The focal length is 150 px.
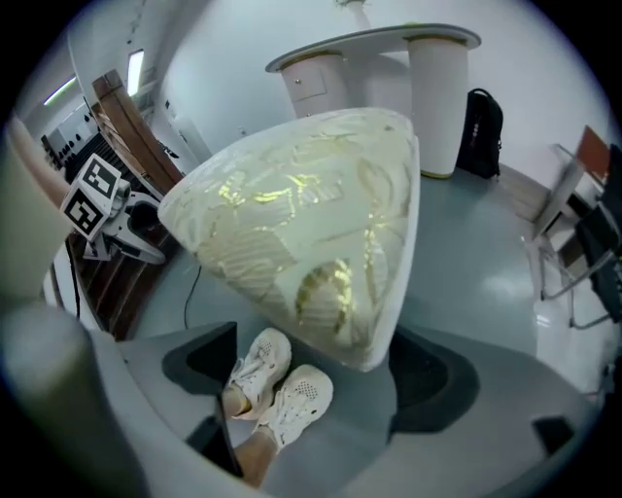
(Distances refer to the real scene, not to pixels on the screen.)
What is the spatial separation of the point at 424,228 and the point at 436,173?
1.499ft

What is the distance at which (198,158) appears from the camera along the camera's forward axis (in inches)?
102.16

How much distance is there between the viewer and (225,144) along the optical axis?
1.95 meters

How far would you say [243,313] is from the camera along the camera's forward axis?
20.13 inches

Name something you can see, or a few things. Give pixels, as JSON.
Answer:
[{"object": "black bag", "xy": [483, 123]}, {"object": "stool", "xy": [311, 215]}]

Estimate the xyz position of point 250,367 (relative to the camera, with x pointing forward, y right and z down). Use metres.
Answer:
(0.295, -0.157, 0.295)

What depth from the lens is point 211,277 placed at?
66.4 cm

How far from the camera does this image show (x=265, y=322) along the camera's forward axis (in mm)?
476

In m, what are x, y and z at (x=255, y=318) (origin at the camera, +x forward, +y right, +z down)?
(0.492, -0.212, 0.252)

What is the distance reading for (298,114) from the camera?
777 mm

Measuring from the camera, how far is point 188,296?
632 millimetres

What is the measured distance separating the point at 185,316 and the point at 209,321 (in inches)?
7.87

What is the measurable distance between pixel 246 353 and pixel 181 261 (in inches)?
34.56

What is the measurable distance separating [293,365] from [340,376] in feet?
0.48

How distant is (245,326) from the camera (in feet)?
1.57
